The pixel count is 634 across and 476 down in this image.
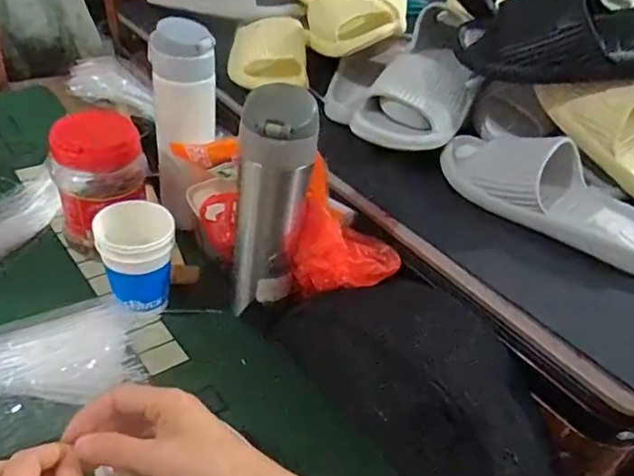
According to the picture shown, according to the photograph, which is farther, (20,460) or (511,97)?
(511,97)

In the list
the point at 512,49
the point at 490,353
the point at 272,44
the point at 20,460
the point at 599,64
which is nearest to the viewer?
the point at 20,460

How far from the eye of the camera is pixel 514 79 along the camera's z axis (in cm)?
68.9

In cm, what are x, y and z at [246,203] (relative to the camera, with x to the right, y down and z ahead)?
(-6.4, -3.0, 51.3)

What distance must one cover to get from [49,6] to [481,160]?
43.44 inches

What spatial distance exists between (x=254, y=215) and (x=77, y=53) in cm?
105.5

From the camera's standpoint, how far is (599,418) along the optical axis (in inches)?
17.63

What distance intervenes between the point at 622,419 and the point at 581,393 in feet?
0.11

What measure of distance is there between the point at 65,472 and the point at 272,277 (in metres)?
0.26

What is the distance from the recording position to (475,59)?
0.68 m

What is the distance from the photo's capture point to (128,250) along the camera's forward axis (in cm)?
52.0

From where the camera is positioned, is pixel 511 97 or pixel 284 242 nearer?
pixel 284 242

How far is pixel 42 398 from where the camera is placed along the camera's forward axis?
1.496ft

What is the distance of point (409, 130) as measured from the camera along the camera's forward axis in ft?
2.15

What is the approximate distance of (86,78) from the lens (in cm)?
92.8

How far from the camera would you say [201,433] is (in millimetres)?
370

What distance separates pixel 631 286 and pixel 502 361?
171 millimetres

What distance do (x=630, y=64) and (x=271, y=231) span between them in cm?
40.1

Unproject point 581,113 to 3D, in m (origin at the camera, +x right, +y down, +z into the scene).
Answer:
(0.286, -0.133, 0.638)

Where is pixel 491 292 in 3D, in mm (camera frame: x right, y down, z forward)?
(155, 50, 509)

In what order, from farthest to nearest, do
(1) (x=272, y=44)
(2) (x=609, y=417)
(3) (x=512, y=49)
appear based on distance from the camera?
(1) (x=272, y=44), (3) (x=512, y=49), (2) (x=609, y=417)

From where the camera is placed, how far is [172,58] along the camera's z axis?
587 millimetres
